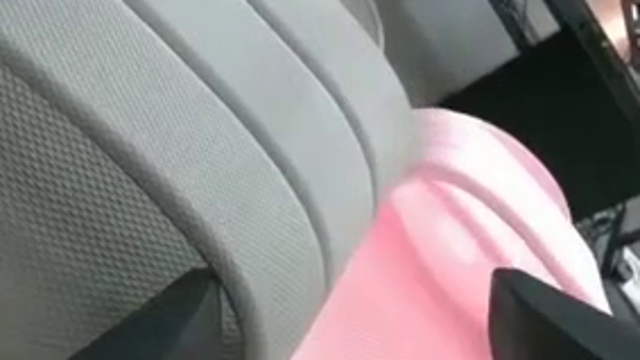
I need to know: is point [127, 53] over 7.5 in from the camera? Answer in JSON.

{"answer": false}

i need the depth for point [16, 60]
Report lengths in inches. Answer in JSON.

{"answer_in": 3.9}

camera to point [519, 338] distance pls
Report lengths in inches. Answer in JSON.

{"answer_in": 3.8}

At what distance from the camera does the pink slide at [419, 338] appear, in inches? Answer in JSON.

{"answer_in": 8.2}

